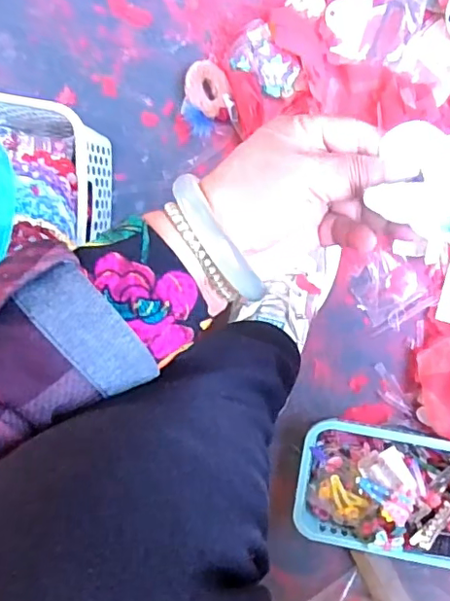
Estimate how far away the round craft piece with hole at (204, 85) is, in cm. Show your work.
Edge pixels: (208, 59), (208, 118)
True size: about 5.7 cm
Size in the image = 118 - 59 = 59 px
Focal length: about 550 px
Depth = focal length * true size / size in the image = 550 * 5.7 / 59 = 53.1 cm
